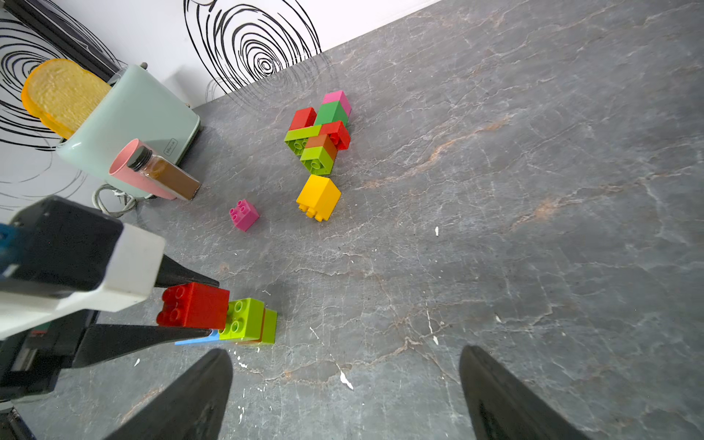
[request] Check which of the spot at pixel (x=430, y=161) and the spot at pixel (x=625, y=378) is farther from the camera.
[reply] spot at pixel (x=430, y=161)
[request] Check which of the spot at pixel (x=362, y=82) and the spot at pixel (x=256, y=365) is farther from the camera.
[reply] spot at pixel (x=362, y=82)
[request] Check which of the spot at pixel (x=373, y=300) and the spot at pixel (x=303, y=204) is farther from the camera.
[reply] spot at pixel (x=303, y=204)
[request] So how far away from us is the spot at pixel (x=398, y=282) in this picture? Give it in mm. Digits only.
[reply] 232
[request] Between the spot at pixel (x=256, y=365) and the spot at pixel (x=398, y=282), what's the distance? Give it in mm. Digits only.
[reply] 172
